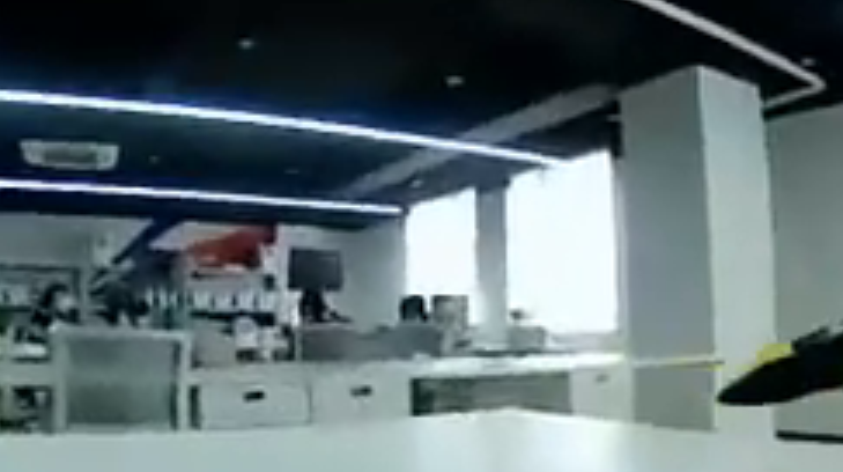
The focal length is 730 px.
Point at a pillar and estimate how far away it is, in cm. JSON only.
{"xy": [699, 171], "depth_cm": 449.7}
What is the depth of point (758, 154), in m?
4.84
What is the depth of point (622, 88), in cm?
514.7
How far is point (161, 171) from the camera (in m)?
5.96
